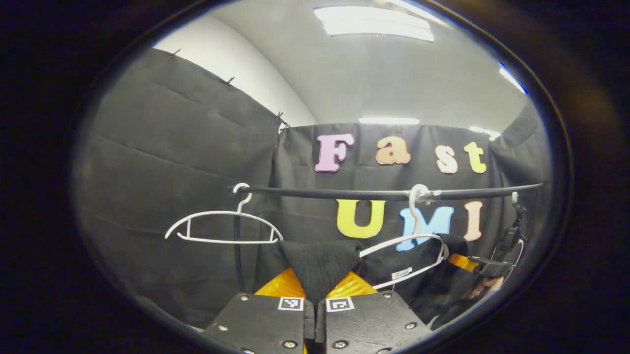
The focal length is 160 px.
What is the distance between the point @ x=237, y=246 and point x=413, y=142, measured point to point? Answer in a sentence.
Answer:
That's roughly 117.0 cm.
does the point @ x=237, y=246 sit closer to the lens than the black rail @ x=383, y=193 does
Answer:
no
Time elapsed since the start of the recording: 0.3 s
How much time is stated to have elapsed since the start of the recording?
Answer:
The stated elapsed time is 0.3 s.
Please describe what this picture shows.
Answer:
A fisheye view shows a gripper with orange fingers in front of a dark rail holding white hangers, with colourful letters on a black fabric backdrop behind it.
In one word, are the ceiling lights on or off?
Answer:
On
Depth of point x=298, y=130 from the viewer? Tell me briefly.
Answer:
Roughly 124.9 cm from the viewpoint.
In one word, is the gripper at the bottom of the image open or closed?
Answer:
Open
